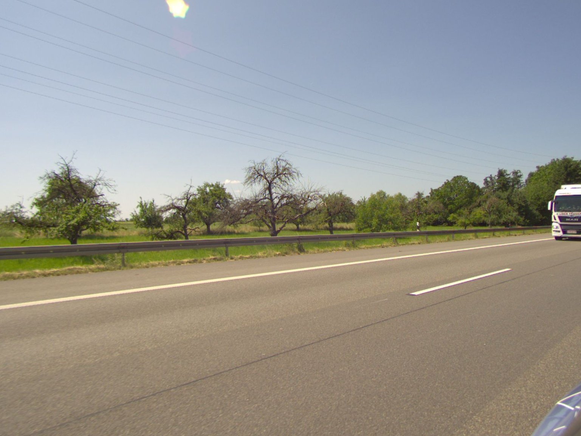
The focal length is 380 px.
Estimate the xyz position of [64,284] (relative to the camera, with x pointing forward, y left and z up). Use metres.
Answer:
(8.13, 5.09, -1.44)

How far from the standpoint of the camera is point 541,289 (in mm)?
8008

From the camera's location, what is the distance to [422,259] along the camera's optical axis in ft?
44.3

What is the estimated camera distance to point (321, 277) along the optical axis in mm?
9510

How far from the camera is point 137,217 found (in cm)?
5144

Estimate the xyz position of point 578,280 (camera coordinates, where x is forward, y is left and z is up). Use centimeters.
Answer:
(928, -676, -142)

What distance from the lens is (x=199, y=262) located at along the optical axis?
12408 mm

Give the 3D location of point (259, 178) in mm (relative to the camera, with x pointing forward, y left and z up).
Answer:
(37470, 3117, 3817)

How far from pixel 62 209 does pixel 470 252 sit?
2536 centimetres

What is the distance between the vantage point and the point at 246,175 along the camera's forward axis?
38399mm

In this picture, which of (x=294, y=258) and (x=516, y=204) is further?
(x=516, y=204)

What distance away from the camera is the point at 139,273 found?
9819mm

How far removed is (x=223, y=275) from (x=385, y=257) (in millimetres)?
7115

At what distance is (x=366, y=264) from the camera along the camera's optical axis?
12358 mm

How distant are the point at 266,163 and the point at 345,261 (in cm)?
2633

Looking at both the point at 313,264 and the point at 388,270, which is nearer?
the point at 388,270

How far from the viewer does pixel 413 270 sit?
10.8 m

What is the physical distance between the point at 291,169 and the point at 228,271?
28080 millimetres

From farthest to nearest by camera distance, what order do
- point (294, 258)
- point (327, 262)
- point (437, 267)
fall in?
point (294, 258)
point (327, 262)
point (437, 267)

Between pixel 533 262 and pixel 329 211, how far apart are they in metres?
31.9

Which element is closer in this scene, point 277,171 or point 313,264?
point 313,264

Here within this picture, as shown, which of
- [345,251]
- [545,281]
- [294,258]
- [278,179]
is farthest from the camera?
[278,179]

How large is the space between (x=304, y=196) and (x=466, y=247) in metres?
18.8
